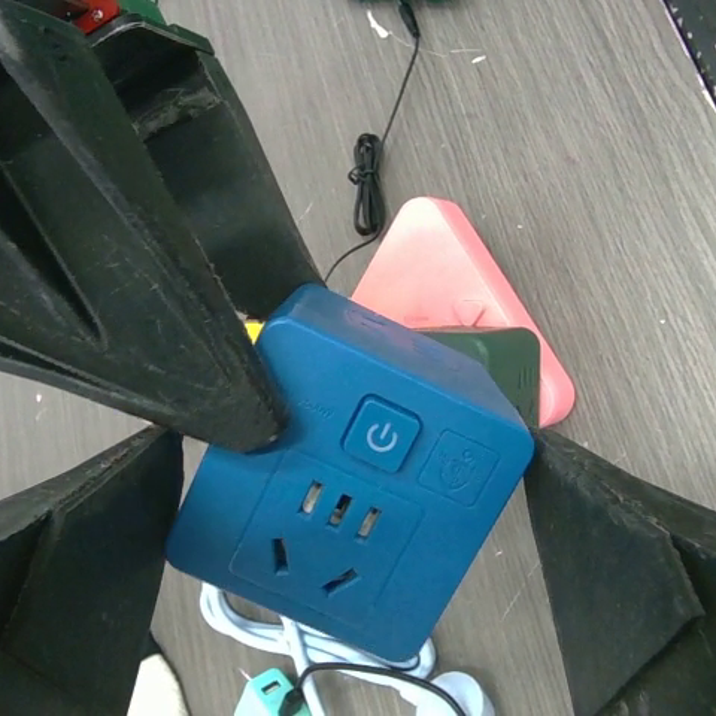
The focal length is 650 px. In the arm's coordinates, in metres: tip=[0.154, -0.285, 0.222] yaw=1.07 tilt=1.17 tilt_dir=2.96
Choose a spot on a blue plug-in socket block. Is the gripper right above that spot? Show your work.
Blue plug-in socket block: pixel (334, 522)
Spot straight below the gripper: (352, 439)
Offset right in the image ~ 0.006 m, after correcting for the viewing angle (in raw pixels, the point is left of the landing spot)
Offset up in the image ~ -0.018 m
Image right, in the arm's axes = (cos(yaw), sin(yaw)) = (cos(1.07), sin(1.07)) = (0.480, 0.877)
Image up, in the arm's axes = (-sin(yaw), cos(yaw)) = (-0.877, 0.480)
Move = offset right * image right + offset up * image up = 0.006 * (0.480, 0.877) + (-0.018) * (-0.877, 0.480) = (0.019, -0.003) m
Goal = tip + move = (0.154, -0.285) + (0.019, -0.003) = (0.173, -0.288) m
Length of the move = sqrt(0.019**2 + (-0.003)**2) = 0.019 m
Lined up (within 0.02 m)? 0.019 < 0.02, so yes
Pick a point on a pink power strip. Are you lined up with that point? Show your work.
Pink power strip: pixel (431, 284)
Spot straight below the gripper: (352, 439)
Offset right in the image ~ -0.073 m, after correcting for the viewing angle (in raw pixels, the point is right of the landing spot)
Offset up in the image ~ 0.091 m
Image right, in the arm's axes = (cos(yaw), sin(yaw)) = (cos(1.07), sin(1.07)) = (0.480, 0.877)
Image up, in the arm's axes = (-sin(yaw), cos(yaw)) = (-0.877, 0.480)
Move = offset right * image right + offset up * image up = -0.073 * (0.480, 0.877) + 0.091 * (-0.877, 0.480) = (-0.115, -0.020) m
Goal = tip + move = (0.154, -0.285) + (-0.115, -0.020) = (0.039, -0.305) m
Length of the move = sqrt((-0.115)**2 + (-0.020)**2) = 0.117 m
Lined up (within 0.02 m)? 0.117 >= 0.02, so no
